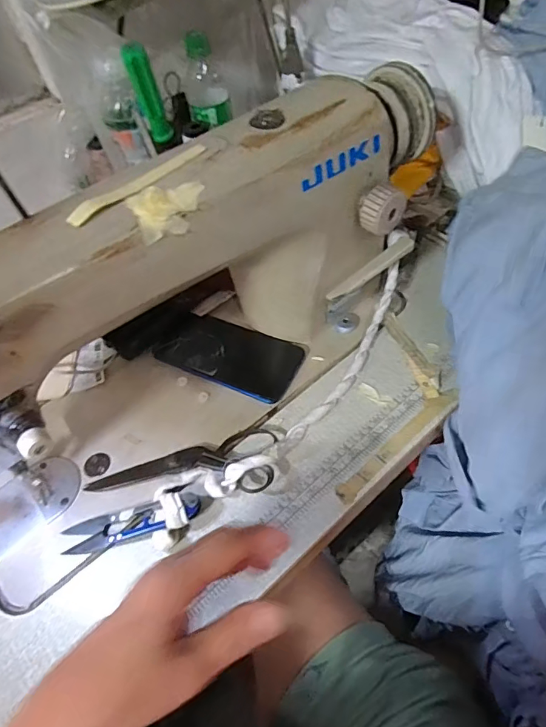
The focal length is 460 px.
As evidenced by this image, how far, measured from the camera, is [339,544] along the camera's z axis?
3.277 ft

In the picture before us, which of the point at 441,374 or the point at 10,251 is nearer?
the point at 10,251

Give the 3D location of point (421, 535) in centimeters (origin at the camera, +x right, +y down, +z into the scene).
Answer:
(17.0, 19.6, 52.6)

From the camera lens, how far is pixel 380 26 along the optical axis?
1.851 feet

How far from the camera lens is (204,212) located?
12.51 inches

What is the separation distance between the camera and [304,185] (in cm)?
36.0

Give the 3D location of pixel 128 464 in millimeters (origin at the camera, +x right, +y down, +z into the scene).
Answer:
(-134, 95, 429)

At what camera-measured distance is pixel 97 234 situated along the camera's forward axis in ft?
0.950

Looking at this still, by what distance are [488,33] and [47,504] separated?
66.6 cm

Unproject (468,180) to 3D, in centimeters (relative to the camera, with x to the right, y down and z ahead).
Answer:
(23.3, -21.9, 55.1)

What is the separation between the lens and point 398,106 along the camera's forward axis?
0.406 metres

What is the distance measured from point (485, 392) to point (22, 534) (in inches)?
16.09

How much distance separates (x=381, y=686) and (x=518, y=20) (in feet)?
2.512

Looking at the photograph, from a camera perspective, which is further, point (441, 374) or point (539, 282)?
point (441, 374)

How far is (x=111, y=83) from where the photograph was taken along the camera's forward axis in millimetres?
498

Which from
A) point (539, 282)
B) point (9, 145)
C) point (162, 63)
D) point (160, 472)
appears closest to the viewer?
point (539, 282)

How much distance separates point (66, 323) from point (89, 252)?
0.154 feet

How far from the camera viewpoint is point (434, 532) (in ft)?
1.659

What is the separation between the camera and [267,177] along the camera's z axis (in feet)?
1.104

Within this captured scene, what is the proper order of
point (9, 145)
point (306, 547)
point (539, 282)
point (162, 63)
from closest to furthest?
point (539, 282)
point (306, 547)
point (9, 145)
point (162, 63)

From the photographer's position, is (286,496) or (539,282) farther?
(286,496)

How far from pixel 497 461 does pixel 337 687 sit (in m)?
0.272

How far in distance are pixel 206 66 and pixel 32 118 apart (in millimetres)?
217
